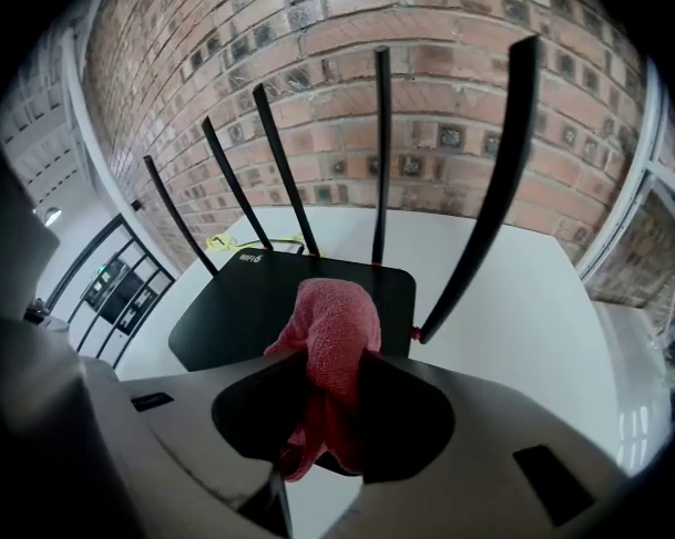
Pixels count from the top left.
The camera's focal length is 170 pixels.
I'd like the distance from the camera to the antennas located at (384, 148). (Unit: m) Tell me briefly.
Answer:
0.105m, roughly.
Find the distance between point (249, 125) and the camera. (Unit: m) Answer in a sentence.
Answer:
It's roughly 0.283m from the lens.
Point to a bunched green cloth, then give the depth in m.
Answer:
I can't answer that: there isn't a bunched green cloth in the photo.
